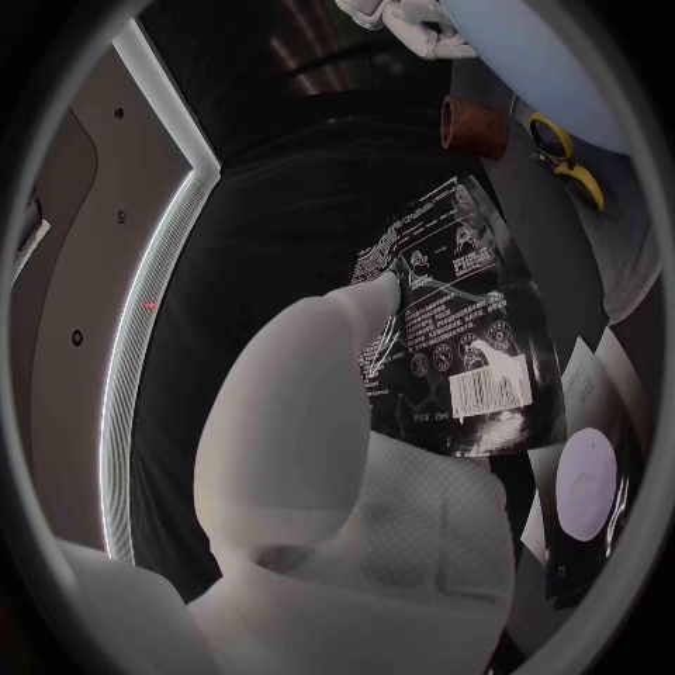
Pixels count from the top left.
<question>Depth reading at the spot at [184, 224]? A rough figure will do.</question>
<answer>100 cm</answer>
<question>From the camera, how far is the spot at [272, 290]? A rough figure will do.</question>
<answer>71 cm</answer>
<question>How much is the distance from the spot at [294, 161] to the spot at [272, 290]? A rough figure will do.</question>
<answer>71 cm</answer>
